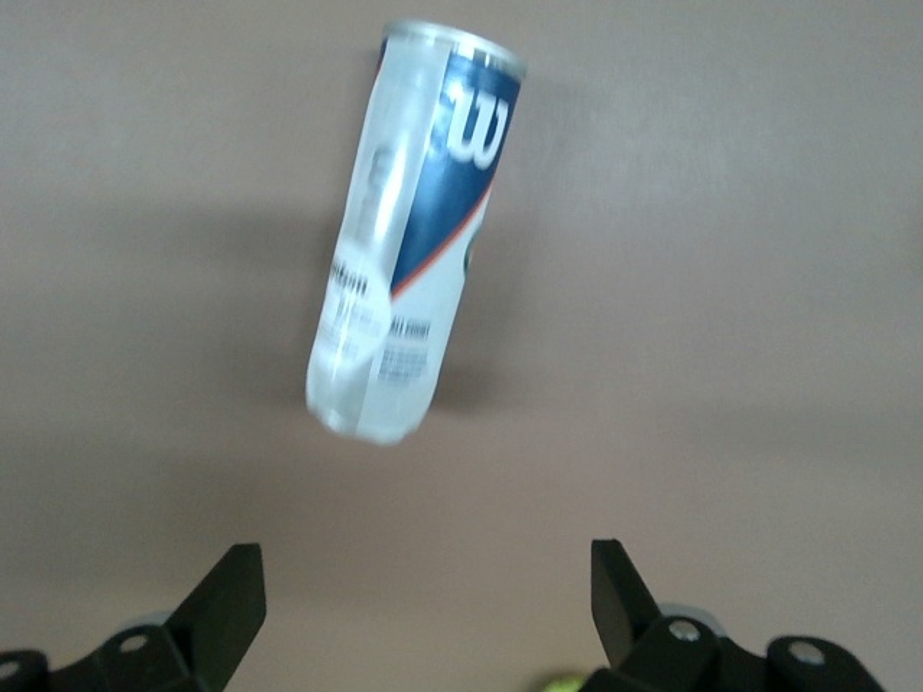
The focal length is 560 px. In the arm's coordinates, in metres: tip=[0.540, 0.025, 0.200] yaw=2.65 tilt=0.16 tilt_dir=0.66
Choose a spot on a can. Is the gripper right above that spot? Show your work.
Can: pixel (447, 85)
Spot straight below the gripper: (465, 360)
Gap right in the image ≈ -0.001 m
Gap up in the image ≈ 0.148 m
Image right, in the arm's axes = (cos(yaw), sin(yaw)) = (cos(2.65), sin(2.65)) = (-0.882, 0.472)
Image up, in the arm's axes = (-sin(yaw), cos(yaw)) = (-0.472, -0.882)
Move = gap right × image right + gap up × image up = -0.001 × (-0.882, 0.472) + 0.148 × (-0.472, -0.882) = (-0.069, -0.131) m
New position = tip + move = (0.540, 0.025) + (-0.069, -0.131) = (0.471, -0.106) m
Length of the move = √((-0.069)² + (-0.131)²) = 0.148 m
Lined up (within 0.02 m)? 0.148 ≥ 0.02, so no
